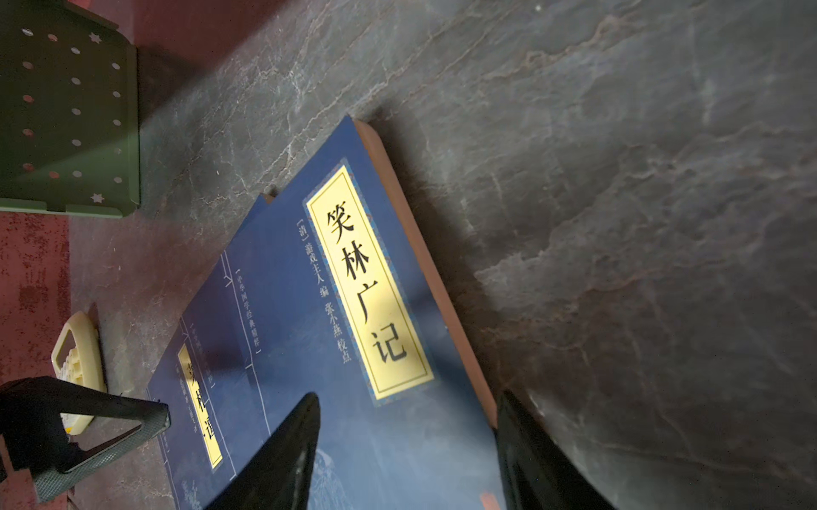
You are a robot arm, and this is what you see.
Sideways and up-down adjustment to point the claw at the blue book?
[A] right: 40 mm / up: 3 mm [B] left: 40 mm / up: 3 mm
[B]
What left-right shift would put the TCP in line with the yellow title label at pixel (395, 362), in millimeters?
Left: 4 mm.
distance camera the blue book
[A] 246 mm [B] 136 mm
[B]
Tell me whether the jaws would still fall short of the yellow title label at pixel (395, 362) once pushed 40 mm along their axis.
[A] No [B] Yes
[A]
